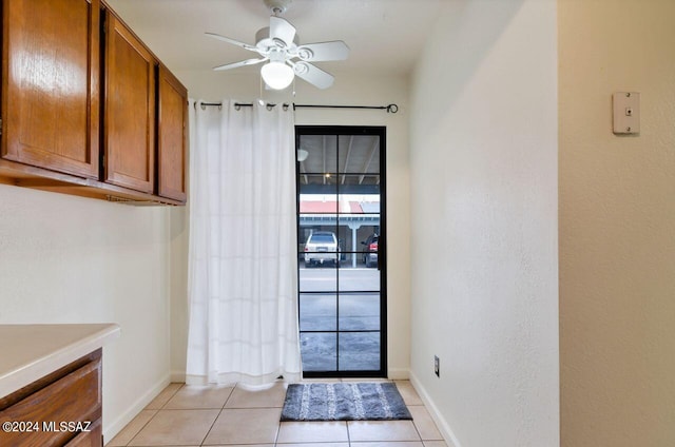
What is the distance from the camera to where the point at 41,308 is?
1.61m

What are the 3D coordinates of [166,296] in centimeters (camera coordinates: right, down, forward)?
(-145, 62, 283)

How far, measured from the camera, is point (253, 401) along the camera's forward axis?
2508mm

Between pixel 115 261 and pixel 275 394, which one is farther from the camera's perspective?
pixel 275 394

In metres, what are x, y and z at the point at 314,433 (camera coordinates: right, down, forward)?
(-0.14, 1.33, 2.12)

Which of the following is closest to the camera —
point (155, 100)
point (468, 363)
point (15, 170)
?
point (15, 170)

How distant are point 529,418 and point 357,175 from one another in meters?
2.19

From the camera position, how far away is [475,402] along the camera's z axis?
1.66m

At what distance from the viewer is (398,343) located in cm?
292

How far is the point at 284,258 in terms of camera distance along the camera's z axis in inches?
107

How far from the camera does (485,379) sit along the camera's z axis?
1.55 meters

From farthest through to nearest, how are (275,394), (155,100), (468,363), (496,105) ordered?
(275,394) → (155,100) → (468,363) → (496,105)

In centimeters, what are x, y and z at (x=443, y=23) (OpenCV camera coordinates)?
(67, -126, 210)

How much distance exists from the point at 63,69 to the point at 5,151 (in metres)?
0.46

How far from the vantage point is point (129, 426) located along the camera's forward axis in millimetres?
2211

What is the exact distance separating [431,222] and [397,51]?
1361mm

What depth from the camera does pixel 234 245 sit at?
2734 millimetres

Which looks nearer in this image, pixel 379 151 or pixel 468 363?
pixel 468 363

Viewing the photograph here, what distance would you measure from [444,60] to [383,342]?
2.27 m

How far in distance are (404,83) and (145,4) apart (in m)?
2.00

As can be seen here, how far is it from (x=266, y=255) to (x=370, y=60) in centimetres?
180

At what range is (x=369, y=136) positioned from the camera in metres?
3.03

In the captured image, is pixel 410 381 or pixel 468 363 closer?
pixel 468 363
